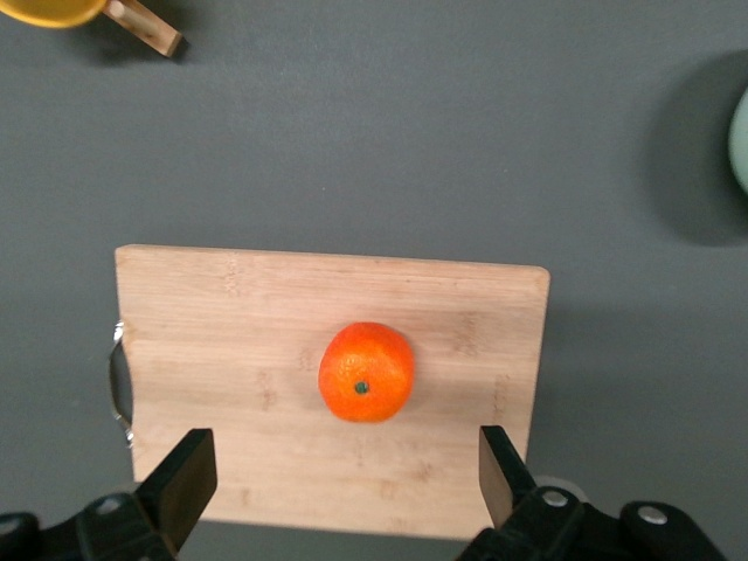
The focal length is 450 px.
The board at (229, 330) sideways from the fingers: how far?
108 millimetres to the left
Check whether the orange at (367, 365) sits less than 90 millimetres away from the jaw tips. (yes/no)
no
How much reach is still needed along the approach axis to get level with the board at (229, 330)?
approx. 197 millimetres
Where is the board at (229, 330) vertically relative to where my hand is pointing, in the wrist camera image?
9 millimetres up
